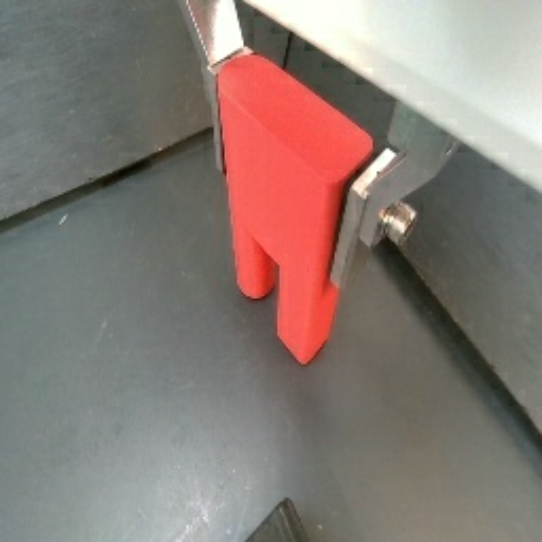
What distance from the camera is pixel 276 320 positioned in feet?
0.65

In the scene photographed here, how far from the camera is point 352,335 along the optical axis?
0.19 m

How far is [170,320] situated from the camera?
0.650 feet

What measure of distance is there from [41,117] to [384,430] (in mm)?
261

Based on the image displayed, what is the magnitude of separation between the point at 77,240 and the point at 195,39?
146mm

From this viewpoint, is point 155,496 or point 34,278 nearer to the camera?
point 155,496

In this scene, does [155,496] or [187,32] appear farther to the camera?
[187,32]

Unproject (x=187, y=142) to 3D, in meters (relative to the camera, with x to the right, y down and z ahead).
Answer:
(-0.061, -0.078, 0.263)

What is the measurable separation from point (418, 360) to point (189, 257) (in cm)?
14.7

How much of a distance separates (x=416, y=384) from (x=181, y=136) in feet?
0.69

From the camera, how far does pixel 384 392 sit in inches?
6.99

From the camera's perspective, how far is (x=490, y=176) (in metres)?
0.18

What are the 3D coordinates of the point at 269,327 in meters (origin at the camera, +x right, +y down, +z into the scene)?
(0.003, 0.024, 0.196)

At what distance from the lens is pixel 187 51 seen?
0.25 metres

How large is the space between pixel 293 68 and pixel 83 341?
219 mm

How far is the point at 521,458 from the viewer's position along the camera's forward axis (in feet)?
0.53

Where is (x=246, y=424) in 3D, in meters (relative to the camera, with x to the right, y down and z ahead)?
(-0.009, 0.059, 0.171)

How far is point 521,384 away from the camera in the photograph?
6.38 inches

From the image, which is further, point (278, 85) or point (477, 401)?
point (477, 401)

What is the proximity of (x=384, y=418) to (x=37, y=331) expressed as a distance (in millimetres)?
201

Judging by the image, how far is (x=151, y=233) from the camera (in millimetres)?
227

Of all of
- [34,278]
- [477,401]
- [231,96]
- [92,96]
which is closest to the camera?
[231,96]

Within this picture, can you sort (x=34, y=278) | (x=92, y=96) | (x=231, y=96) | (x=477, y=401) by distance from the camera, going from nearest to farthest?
(x=231, y=96) < (x=477, y=401) < (x=34, y=278) < (x=92, y=96)
